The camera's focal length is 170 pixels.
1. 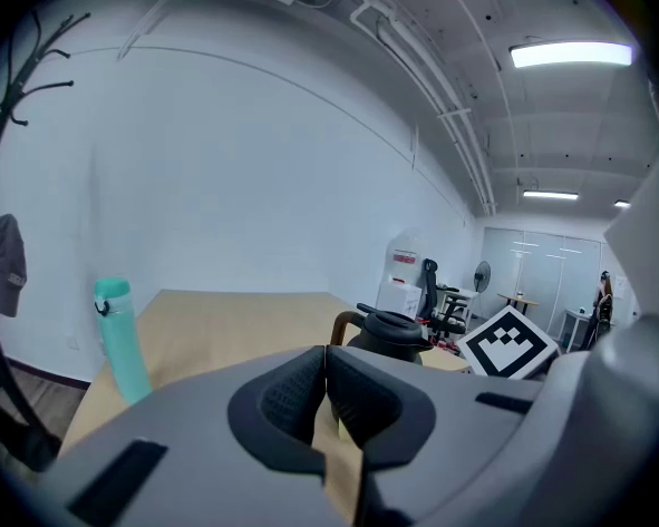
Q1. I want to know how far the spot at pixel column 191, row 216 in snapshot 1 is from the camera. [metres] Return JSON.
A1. {"value_m": 0.71}

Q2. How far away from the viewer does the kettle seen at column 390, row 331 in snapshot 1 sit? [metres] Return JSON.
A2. {"value_m": 0.25}

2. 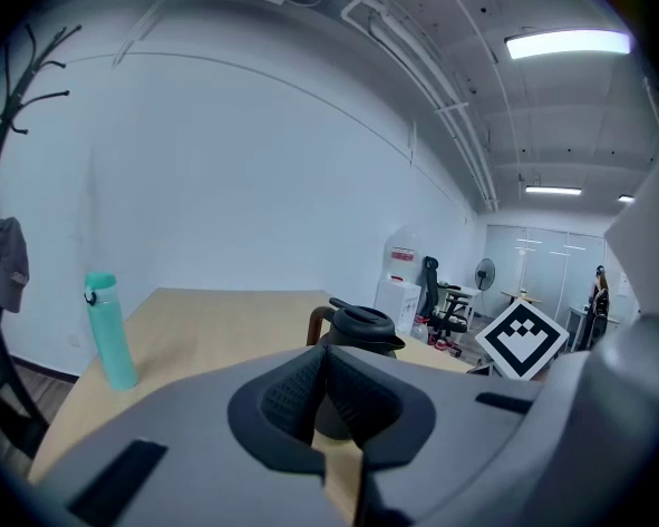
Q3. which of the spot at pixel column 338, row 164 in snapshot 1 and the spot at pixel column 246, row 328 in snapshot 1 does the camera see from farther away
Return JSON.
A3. {"value": "spot at pixel column 338, row 164 in snapshot 1"}

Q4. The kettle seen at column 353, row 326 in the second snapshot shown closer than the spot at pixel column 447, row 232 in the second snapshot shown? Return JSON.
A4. {"value": true}

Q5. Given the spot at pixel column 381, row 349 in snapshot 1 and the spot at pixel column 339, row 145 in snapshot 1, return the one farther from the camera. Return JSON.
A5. {"value": "spot at pixel column 339, row 145 in snapshot 1"}

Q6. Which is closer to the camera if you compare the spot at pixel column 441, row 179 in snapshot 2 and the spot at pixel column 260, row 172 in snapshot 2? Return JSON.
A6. {"value": "spot at pixel column 260, row 172 in snapshot 2"}

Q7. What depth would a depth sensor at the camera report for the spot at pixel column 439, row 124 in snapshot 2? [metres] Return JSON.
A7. {"value_m": 1.84}

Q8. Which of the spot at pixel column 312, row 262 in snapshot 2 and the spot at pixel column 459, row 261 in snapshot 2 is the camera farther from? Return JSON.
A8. {"value": "spot at pixel column 459, row 261 in snapshot 2"}

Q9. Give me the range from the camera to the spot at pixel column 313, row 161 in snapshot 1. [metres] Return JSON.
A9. {"value_m": 1.03}

